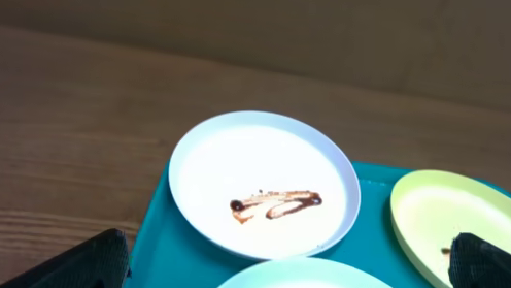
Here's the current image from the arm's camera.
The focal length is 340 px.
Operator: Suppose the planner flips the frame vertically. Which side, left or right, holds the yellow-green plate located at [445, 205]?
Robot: right
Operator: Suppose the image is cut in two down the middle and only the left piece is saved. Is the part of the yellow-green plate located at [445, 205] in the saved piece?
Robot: no
